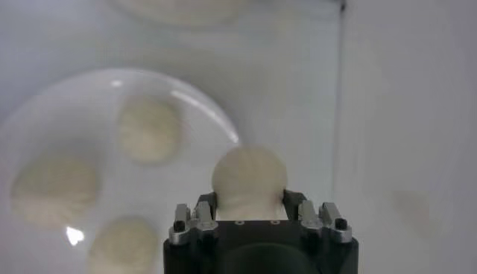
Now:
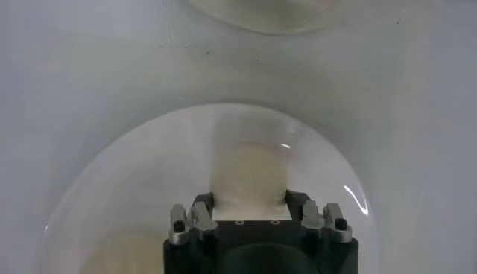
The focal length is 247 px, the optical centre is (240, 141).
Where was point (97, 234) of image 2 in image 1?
[31, 158]
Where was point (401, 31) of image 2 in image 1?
[271, 38]
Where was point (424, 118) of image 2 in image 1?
[287, 97]
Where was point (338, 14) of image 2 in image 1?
[225, 22]
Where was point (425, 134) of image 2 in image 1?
[288, 109]
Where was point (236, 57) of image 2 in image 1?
[147, 44]
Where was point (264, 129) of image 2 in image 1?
[163, 93]
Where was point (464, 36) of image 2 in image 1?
[315, 46]
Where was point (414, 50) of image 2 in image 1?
[280, 51]
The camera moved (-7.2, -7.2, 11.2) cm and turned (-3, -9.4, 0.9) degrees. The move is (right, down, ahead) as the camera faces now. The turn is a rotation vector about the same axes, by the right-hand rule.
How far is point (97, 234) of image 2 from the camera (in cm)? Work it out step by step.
Match in image 1: (31, 158)
Lens distortion: small
Without the rotation = (31, 158) rotated by (3, 9.4, -0.9) degrees = (93, 146)
Parallax in y = 146 − 234 = -88 px
Pixels from centre = 146 − 141 = 5 px
Depth = (focal length × move down − pixels from centre × move ahead) ÷ parallax = (247 × (-7.2) − 5 × 11.2) ÷ (-88) = (-1778.4 − 56) ÷ (-88) = -1834.4 ÷ (-88) = 20.8 cm
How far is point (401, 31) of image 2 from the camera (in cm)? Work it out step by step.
Match in image 1: (271, 38)
Lens distortion: small
Without the rotation = (271, 38) rotated by (3, 9.4, -0.9) degrees = (313, 18)
Parallax in x = 313 − 401 = -88 px
Pixels from centre = 313 − 240 = 73 px
Depth = (focal length × move right − pixels from centre × move ahead) ÷ parallax = (247 × (-7.2) − 73 × 11.2) ÷ (-88) = (-1778.4 − 817.6) ÷ (-88) = -2596 ÷ (-88) = 29.5 cm
